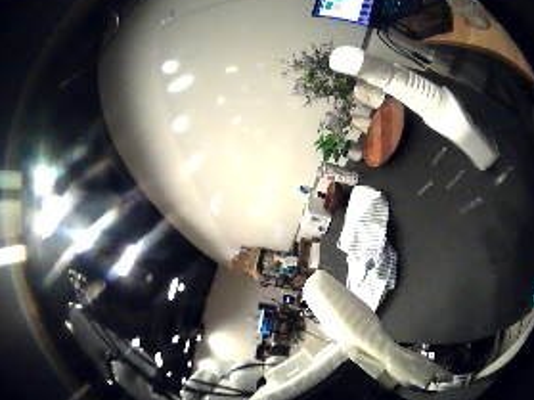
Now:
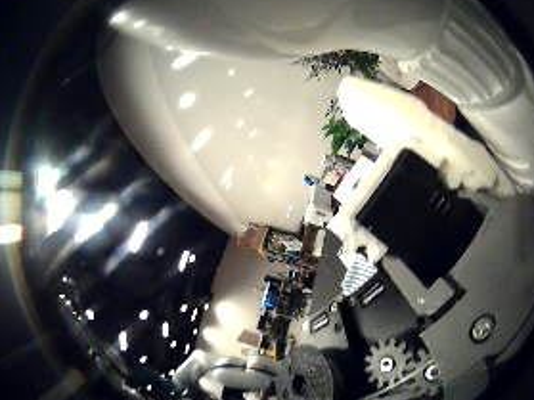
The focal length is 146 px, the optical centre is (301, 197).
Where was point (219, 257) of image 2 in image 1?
[207, 287]
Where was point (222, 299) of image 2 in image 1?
[215, 330]
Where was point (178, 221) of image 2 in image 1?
[168, 247]
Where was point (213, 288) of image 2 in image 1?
[204, 318]
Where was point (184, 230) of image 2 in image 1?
[172, 258]
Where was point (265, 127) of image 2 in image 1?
[260, 148]
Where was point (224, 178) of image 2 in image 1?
[216, 200]
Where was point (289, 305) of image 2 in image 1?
[287, 330]
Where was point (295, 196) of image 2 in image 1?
[287, 214]
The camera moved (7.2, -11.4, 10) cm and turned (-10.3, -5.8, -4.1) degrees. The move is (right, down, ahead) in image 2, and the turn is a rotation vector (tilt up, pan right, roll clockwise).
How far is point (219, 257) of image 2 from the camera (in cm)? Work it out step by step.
In image 1: (207, 287)
Lens distortion: too large to triangulate
Estimated depth ≈ 535.1 cm
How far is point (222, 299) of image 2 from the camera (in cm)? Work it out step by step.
In image 1: (215, 330)
Lens distortion: too large to triangulate
Estimated depth ≈ 450.3 cm
